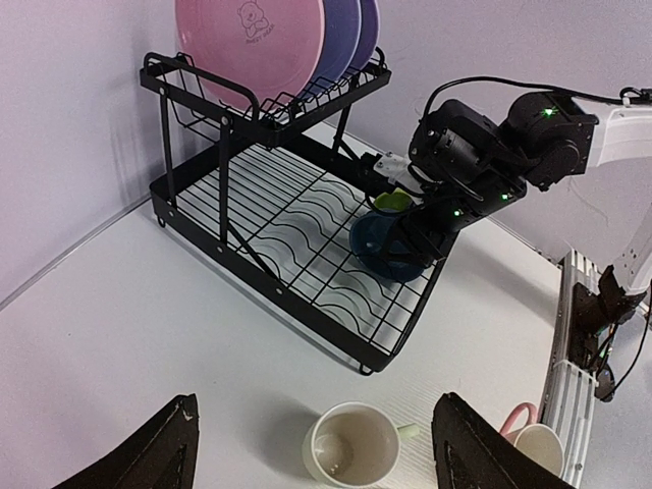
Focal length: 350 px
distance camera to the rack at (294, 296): 393 millimeters.
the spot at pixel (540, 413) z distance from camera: 408 millimeters.
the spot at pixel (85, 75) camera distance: 341 millimeters.
